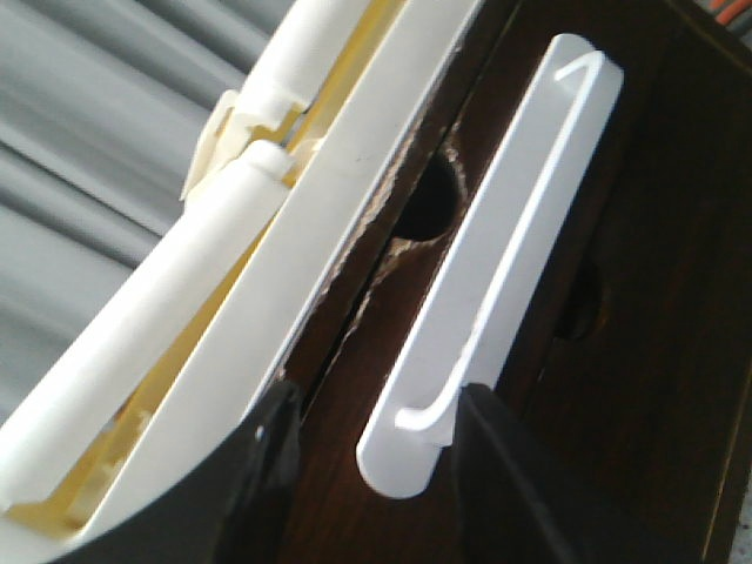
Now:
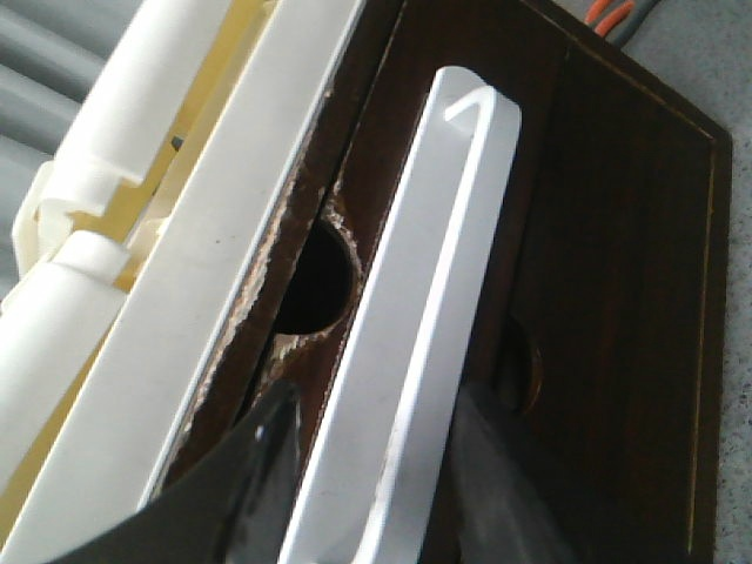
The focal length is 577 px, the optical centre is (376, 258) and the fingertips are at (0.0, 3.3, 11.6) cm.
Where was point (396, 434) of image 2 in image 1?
[481, 313]
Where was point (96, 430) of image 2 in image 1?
[261, 283]
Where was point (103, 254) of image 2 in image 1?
[277, 159]
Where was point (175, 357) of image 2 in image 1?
[319, 241]
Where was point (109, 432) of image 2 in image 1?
[270, 286]
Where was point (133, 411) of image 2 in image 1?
[287, 274]
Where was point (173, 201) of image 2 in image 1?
[327, 126]
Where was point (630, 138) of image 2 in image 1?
[727, 115]
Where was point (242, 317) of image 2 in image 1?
[371, 219]
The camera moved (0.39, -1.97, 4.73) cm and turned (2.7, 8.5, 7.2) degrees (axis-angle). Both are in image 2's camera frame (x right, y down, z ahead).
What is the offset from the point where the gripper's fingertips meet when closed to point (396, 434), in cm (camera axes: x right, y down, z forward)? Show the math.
Match in image 1: (481, 313)
Lens distortion: small
With the camera's turn undone = (481, 313) rotated by (-2.7, -8.5, -7.2) degrees = (402, 331)
Disparity in y = 331 - 434 = -103 px
Pixels from centre = 331 - 258 = 73 px
Depth = (focal length × move down - pixels from centre × move ahead) / disparity = (577 × (-1.97) - 73 × 4.73) / (-103) = (-1136.69 - 345.29) / (-103) = -1481.98 / (-103) = 14.4 cm
Right of the camera = (x - centre x) × depth / focal length = (396 - 376) × 14.4 / 577 = 0.5 cm
Down from the camera = (y - centre y) × depth / focal length = (434 - 258) × 14.4 / 577 = 4.4 cm
Offset = (right, down, depth) - fingertips = (0.5, 4.4, 14.4) - (0.0, 3.3, 11.6) = (0.5, 1.1, 2.8) cm
Between the fingers? no
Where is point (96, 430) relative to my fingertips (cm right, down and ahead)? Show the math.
Match in image 1: (261, 283)
Lens distortion: small
With the camera's turn undone = (261, 283) rotated by (-2.7, -8.5, -7.2) degrees = (174, 332)
Disparity in y = 332 - 430 = -98 px
Pixels from centre = 332 - 258 = 74 px
Depth = (focal length × move down - pixels from centre × move ahead) / disparity = (577 × (-1.97) - 74 × 4.73) / (-98) = (-1136.69 - 350.02) / (-98) = -1486.71 / (-98) = 15.2 cm
Right of the camera = (x - centre x) × depth / focal length = (96 - 376) × 15.2 / 577 = -7.4 cm
Down from the camera = (y - centre y) × depth / focal length = (430 - 258) × 15.2 / 577 = 4.5 cm
Offset = (right, down, depth) - fingertips = (-7.4, 4.5, 15.2) - (0.0, 3.3, 11.6) = (-7.4, 1.2, 3.6) cm
Between the fingers? no
